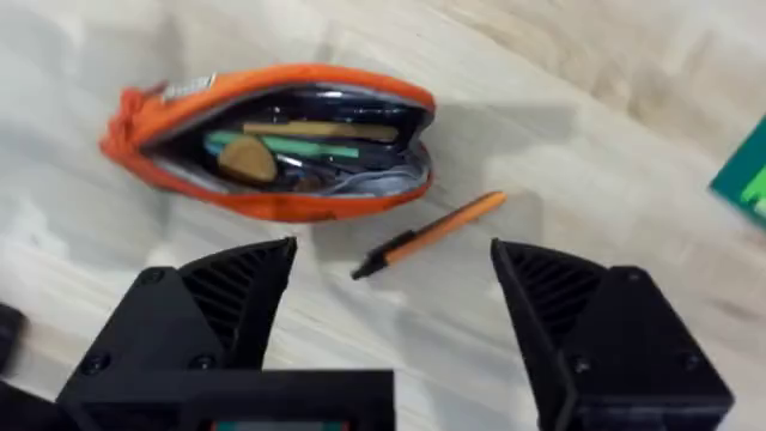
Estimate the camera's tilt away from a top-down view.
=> 12 deg
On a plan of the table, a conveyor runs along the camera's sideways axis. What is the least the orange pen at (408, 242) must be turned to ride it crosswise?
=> 63 deg
